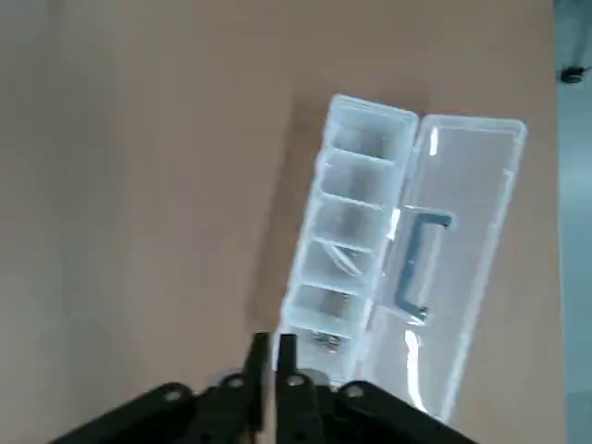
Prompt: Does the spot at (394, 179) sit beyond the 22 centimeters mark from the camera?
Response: Yes.

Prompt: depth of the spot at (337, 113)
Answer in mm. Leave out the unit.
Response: 441

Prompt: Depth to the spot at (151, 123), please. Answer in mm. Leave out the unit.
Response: 540

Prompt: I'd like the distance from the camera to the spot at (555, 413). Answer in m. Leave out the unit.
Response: 0.543

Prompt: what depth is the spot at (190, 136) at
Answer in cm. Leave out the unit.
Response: 53.9

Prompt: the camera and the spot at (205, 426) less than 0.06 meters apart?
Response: No.

